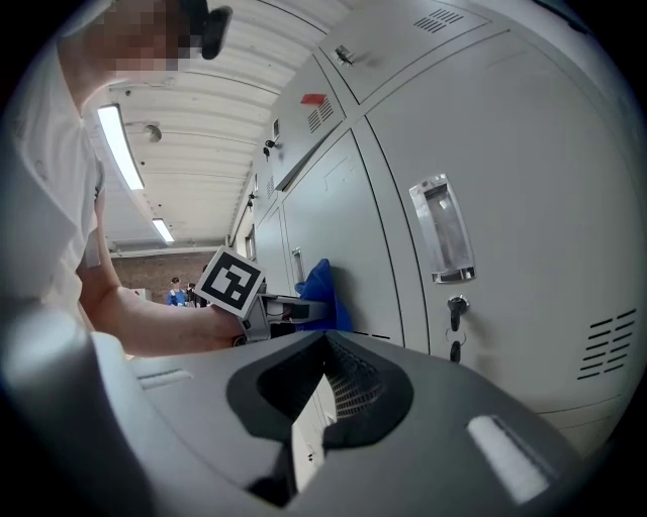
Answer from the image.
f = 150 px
Checking point (x=216, y=139) against point (x=394, y=140), the farther from the camera turns out to be point (x=216, y=139).
Point (x=405, y=230) lies at roughly 15.8 cm from the camera.
The 3D distance between point (x=416, y=295) and point (x=405, y=230) comes to 7.3 cm.
Point (x=440, y=279) is at a depth of 13.2 cm.
From where the picture was taken, point (x=424, y=151) is about 13.0 cm away.
Seen from the camera, point (x=416, y=295) lies at a depth of 15.2 cm.
